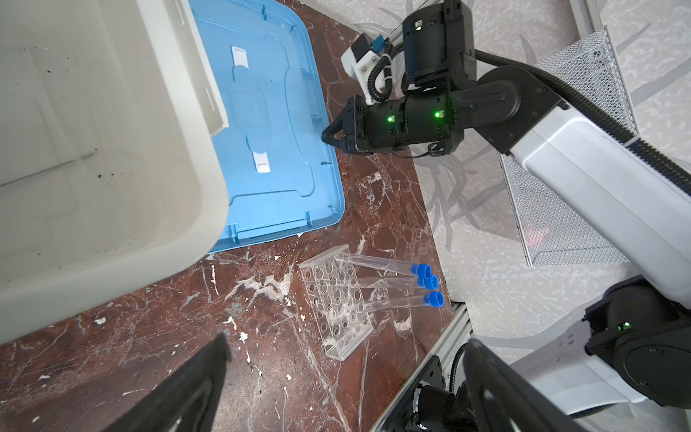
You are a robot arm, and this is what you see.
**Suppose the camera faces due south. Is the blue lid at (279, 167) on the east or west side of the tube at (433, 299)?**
east

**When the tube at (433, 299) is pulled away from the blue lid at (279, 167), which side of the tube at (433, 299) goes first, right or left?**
right

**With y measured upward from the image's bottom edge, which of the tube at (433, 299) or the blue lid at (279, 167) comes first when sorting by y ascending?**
the tube

